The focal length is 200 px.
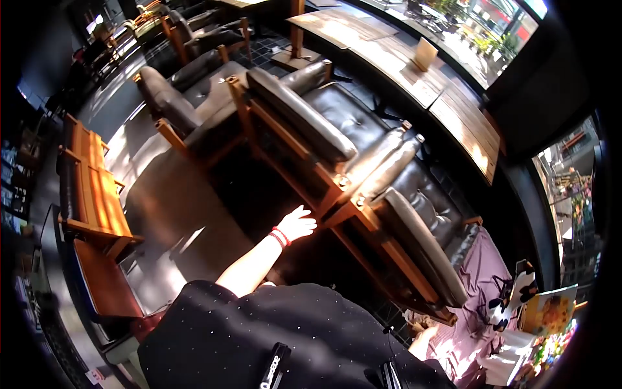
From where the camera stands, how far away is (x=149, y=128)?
171.4 centimetres

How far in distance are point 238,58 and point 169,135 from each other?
1642mm

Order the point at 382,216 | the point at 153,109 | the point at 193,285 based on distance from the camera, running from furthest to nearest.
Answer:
the point at 153,109 > the point at 382,216 > the point at 193,285

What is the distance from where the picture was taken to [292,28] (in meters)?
1.42

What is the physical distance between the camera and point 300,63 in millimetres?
1748

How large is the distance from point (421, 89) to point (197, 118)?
53.37 inches

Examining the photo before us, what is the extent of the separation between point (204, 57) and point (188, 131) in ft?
2.29

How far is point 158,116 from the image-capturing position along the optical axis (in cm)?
67.8

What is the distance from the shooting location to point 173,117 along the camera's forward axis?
2.323 ft

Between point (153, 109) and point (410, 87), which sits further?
point (410, 87)

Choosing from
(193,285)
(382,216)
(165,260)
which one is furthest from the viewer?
(165,260)

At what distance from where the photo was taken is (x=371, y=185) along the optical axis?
82.0 cm

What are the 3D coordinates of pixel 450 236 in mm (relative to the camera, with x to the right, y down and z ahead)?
(913, 279, 964)

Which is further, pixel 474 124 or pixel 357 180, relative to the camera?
pixel 474 124

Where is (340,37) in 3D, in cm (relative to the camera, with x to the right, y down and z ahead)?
(26.0, -107.3, 107.0)

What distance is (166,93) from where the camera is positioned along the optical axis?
66.2cm

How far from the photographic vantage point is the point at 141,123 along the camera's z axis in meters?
1.62

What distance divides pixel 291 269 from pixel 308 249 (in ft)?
0.84

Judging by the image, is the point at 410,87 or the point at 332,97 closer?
the point at 410,87

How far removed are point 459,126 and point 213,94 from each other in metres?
1.62

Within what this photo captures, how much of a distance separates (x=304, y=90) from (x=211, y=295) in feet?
3.87

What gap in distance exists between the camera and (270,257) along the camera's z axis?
47.1 centimetres

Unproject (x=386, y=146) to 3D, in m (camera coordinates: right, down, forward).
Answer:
(0.417, -0.225, 0.919)
